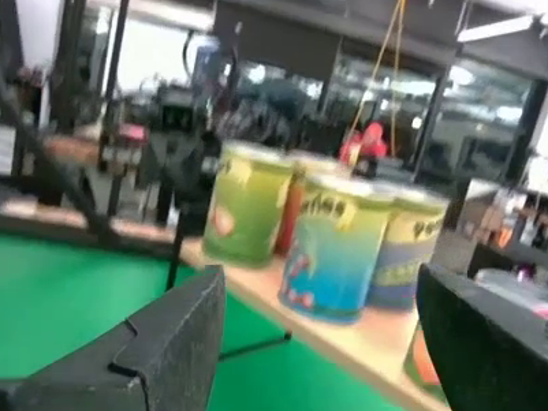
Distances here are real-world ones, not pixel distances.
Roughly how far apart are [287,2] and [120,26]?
1548 millimetres

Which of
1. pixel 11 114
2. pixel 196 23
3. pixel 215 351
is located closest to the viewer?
pixel 215 351

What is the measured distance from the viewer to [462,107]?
15.647 feet

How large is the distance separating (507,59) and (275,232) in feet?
17.120

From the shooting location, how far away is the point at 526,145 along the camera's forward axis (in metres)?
4.826

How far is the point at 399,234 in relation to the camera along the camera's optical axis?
13.99 inches

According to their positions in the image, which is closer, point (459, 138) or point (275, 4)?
point (275, 4)

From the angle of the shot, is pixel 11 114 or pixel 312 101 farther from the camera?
pixel 312 101

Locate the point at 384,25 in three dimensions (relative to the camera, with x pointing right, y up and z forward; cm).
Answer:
(111.8, 181.2, 447.7)

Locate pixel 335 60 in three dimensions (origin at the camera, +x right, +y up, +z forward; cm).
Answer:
(62.3, 145.1, 449.3)

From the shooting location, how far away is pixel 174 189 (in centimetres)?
55.4

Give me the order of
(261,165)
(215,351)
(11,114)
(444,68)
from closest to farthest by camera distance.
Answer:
(215,351), (261,165), (11,114), (444,68)

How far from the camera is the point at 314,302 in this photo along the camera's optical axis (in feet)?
1.057

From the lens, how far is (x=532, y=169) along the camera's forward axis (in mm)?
4681

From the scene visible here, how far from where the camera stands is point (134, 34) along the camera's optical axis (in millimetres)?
3916

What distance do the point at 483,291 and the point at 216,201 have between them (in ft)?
1.052

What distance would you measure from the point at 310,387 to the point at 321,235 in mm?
253

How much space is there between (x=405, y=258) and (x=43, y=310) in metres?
0.422

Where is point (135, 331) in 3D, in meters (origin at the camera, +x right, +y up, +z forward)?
(-0.022, -0.020, 0.072)

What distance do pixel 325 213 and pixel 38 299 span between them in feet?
1.369

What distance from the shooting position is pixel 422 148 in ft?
15.793

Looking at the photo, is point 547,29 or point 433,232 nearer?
point 433,232

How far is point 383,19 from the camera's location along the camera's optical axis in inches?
175.84
